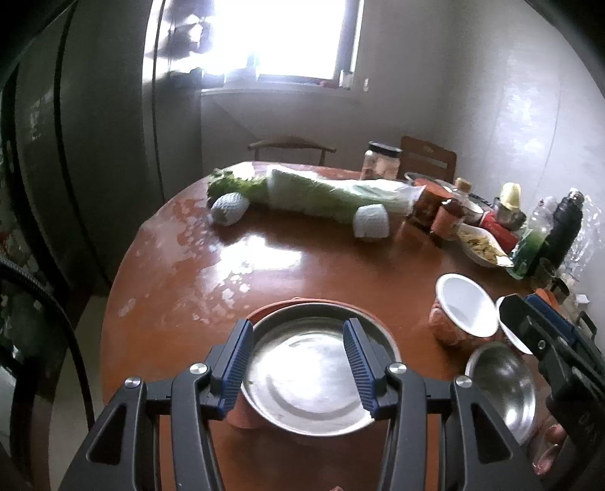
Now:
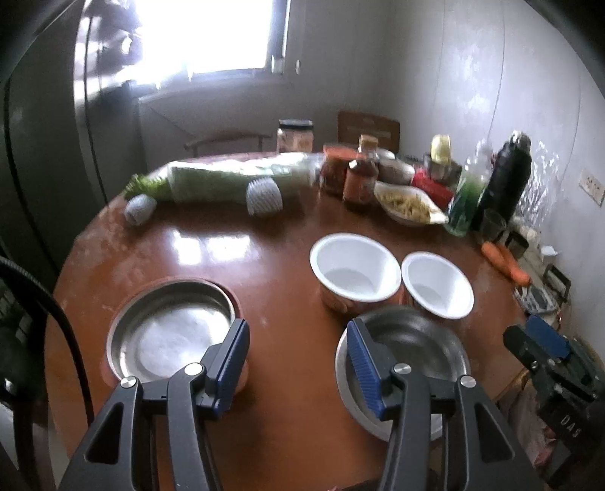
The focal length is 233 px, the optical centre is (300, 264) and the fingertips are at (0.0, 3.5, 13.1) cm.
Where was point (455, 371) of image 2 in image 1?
[527, 400]
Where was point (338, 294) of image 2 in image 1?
[463, 329]
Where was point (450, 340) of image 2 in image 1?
[526, 375]
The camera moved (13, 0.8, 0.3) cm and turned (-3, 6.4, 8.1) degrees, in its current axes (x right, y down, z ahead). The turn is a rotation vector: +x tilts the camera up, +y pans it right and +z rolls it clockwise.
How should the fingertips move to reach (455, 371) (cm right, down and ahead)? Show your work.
In image 1: (527, 400)
Lens distortion: too large to triangulate
Estimated depth ≈ 18.7 cm
Right of the camera ≈ 16.4 cm
Down from the camera ≈ 11.5 cm
Offset = (right, down, depth) − fingertips = (16.4, 11.5, 18.7) − (0.0, 3.5, 13.1) = (16.4, 8.0, 5.6) cm
Is that point where the fingertips would close? no
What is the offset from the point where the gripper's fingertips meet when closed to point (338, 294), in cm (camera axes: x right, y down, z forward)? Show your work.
In image 1: (463, 329)
Lens distortion: too large to triangulate
Estimated depth ≈ 22.9 cm
Right of the camera = (x − centre x) × depth ÷ focal length = (338 − 300) × 22.9 ÷ 233 = 3.7 cm
Down from the camera = (y − centre y) × depth ÷ focal length = (294 − 264) × 22.9 ÷ 233 = 2.9 cm
Offset = (right, down, depth) − fingertips = (3.7, 2.9, 22.9) − (0.0, 3.5, 13.1) = (3.7, -0.6, 9.8) cm
Is that point where the fingertips would close? no
